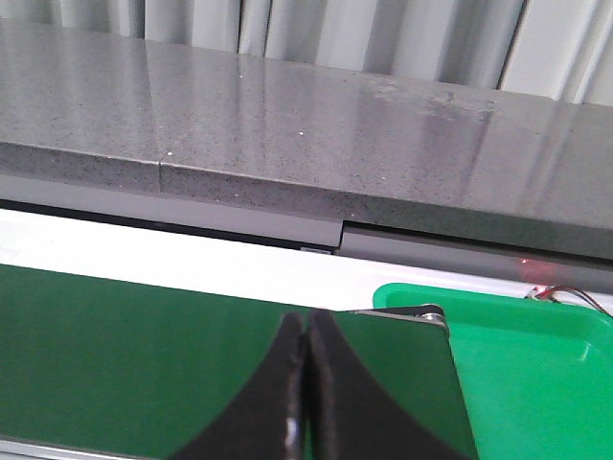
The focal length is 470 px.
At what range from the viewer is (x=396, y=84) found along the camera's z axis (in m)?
1.02

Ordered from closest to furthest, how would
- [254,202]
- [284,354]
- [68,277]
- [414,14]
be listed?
[284,354] < [68,277] < [254,202] < [414,14]

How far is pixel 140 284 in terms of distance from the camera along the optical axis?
0.39m

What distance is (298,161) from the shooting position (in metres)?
0.60

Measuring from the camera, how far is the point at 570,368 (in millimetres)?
464

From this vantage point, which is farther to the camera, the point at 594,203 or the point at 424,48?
the point at 424,48

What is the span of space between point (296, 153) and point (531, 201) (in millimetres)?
293

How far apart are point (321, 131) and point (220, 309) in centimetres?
39.1

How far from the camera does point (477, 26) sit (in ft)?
3.38

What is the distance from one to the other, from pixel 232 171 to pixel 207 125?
15.1 cm

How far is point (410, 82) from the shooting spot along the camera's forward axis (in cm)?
104.5

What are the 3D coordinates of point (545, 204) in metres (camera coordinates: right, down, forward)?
(0.289, -0.017, 0.567)

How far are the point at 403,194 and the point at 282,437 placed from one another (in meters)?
0.50

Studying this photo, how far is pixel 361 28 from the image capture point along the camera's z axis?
3.404 feet

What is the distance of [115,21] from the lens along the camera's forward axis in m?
1.08

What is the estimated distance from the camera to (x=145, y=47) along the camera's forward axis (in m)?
1.01

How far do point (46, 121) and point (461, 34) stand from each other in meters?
0.85

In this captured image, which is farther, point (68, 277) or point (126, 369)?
point (68, 277)

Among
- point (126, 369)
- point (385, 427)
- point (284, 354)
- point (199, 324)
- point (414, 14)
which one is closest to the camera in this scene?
point (385, 427)

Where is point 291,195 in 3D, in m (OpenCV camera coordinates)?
(-0.014, -0.028, 0.548)

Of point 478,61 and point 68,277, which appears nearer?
point 68,277

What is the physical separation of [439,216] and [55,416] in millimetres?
417

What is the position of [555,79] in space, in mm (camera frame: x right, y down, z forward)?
(547, -304, 1034)
